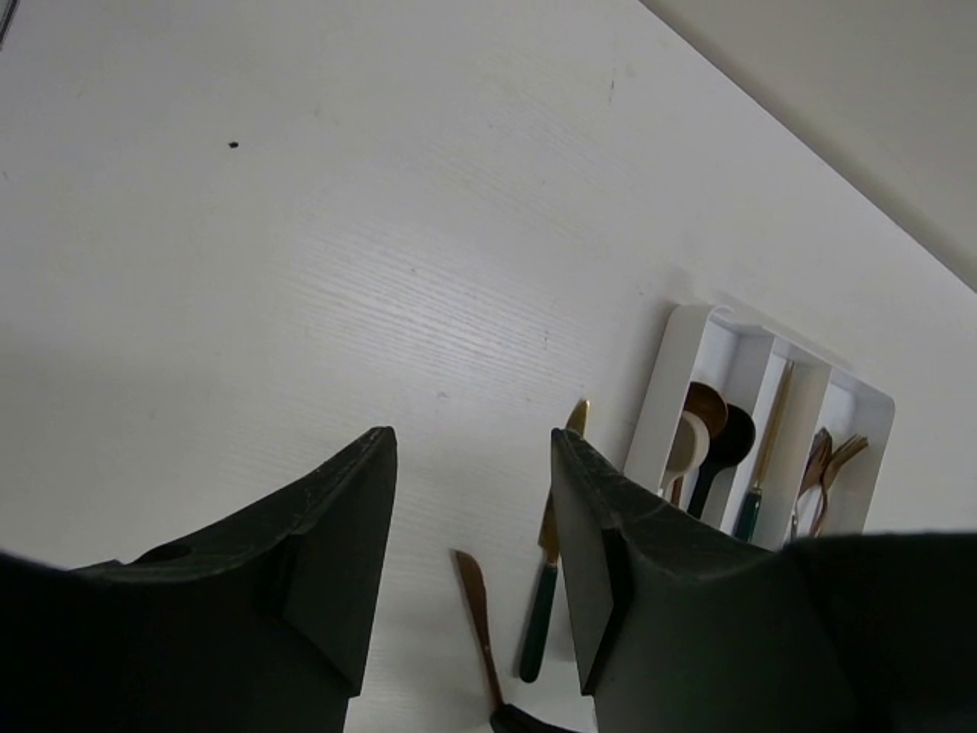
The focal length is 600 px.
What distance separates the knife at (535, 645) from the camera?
around 16.1 in
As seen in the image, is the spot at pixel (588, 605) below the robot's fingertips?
yes
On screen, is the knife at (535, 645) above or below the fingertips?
below
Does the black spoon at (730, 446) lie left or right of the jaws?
right
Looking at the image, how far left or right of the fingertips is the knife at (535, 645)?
right 1.4 in
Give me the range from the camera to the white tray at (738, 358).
around 18.7 in
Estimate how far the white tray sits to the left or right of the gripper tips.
right 8.0 in
